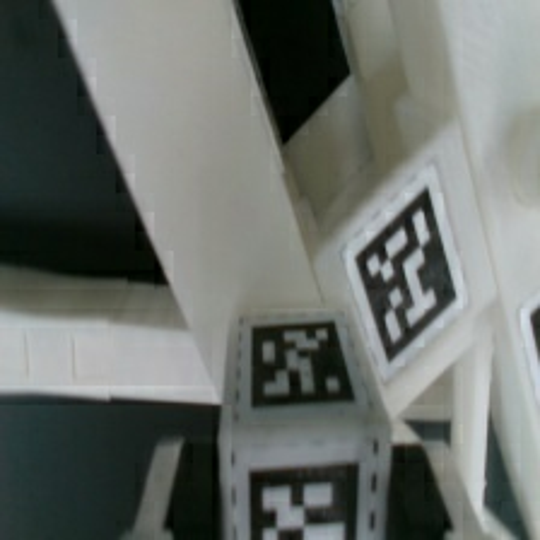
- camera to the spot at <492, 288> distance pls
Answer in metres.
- 0.092 m from the camera.
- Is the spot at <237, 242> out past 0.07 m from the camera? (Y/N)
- Y.
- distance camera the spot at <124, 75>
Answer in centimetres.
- Maybe 7.7 cm.
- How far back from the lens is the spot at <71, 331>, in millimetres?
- I'd estimate 163 mm.
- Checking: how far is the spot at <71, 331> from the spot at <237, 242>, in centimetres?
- My estimate is 11.1 cm.
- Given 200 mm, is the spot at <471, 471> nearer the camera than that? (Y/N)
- Y.
